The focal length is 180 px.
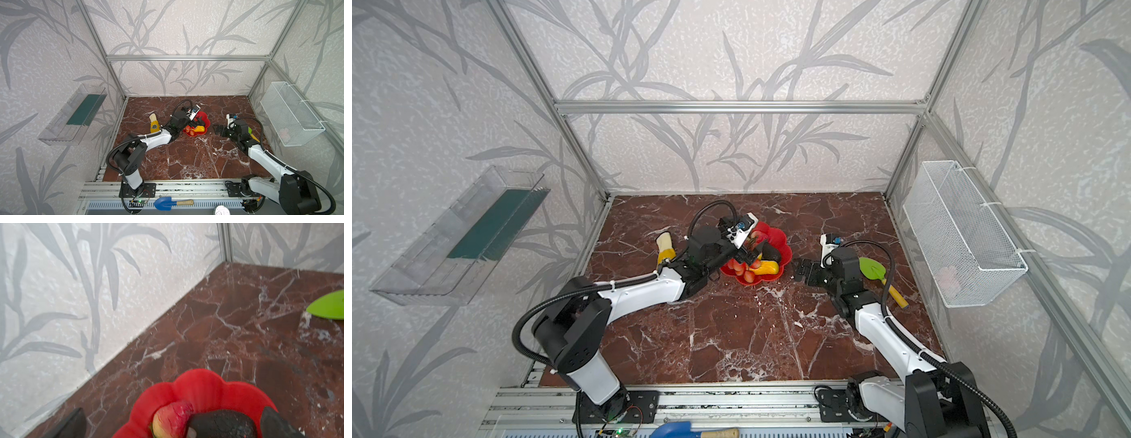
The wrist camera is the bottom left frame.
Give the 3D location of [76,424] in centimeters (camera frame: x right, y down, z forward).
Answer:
(-4.6, 4.2, 9.0)

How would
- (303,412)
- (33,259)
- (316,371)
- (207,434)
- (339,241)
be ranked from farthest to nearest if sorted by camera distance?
(339,241) > (33,259) > (316,371) > (303,412) > (207,434)

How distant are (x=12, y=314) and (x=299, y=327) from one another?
57.3cm

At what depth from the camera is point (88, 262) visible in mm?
397

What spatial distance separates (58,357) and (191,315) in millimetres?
344

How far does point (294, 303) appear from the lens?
41.3 cm

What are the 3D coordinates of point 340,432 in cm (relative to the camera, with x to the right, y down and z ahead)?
(22.0, 12.4, 24.1)

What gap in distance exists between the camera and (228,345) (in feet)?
1.28

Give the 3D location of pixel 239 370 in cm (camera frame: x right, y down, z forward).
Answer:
(12.9, 7.0, 34.4)

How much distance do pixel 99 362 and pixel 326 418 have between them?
0.48 meters

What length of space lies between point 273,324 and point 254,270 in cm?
24.2

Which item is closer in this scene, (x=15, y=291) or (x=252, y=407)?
(x=252, y=407)

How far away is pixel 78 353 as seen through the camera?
17.70 inches

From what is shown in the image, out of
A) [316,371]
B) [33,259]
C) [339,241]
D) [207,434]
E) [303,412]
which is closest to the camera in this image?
[207,434]

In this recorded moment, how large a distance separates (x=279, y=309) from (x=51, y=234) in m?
0.52

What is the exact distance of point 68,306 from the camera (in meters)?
0.40

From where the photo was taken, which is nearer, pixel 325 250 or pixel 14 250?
pixel 14 250

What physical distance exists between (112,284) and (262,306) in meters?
0.38

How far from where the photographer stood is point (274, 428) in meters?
0.08

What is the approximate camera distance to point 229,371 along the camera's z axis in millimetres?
349

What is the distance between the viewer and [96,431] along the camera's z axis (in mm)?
351

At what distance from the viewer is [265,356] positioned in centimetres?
34.8
